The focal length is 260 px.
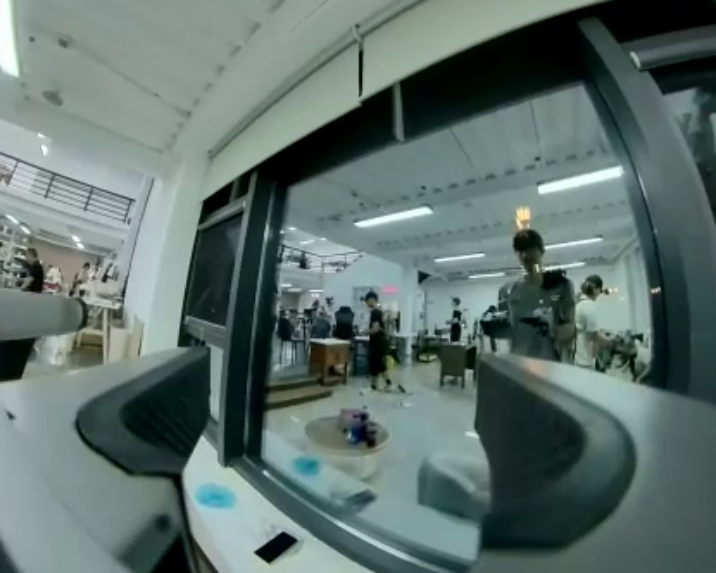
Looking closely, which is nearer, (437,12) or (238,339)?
(437,12)

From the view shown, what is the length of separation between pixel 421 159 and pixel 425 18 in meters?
1.906

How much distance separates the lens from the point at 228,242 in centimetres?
155.0

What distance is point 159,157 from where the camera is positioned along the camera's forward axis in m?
2.302

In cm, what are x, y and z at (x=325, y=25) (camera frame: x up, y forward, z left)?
(122.6, 83.5, 14.0)

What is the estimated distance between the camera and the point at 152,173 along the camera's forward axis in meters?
2.296

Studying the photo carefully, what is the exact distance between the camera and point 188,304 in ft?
6.043

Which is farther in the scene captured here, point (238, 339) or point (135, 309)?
point (135, 309)

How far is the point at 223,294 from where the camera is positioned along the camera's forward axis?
149.6 cm

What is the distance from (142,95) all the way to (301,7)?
67.07 inches

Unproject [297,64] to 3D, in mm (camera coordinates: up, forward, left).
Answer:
(1204, 1068, 325)

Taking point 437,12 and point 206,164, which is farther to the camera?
point 206,164

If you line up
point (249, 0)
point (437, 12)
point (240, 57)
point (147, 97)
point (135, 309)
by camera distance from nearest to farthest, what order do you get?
point (437, 12), point (249, 0), point (240, 57), point (147, 97), point (135, 309)

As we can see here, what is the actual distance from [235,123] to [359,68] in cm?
119.4

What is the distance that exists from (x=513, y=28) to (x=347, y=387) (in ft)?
15.386

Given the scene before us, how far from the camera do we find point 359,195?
3.441 m

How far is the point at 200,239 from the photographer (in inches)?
74.76

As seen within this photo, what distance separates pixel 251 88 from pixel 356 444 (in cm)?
235.0

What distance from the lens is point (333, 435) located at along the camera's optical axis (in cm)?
169.9

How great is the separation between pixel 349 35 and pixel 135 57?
65.14 inches

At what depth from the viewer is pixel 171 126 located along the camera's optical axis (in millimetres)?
1867

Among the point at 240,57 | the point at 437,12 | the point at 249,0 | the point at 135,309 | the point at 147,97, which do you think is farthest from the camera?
the point at 135,309

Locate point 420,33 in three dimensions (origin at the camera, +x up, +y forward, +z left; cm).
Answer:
(91.4, 66.6, -25.4)
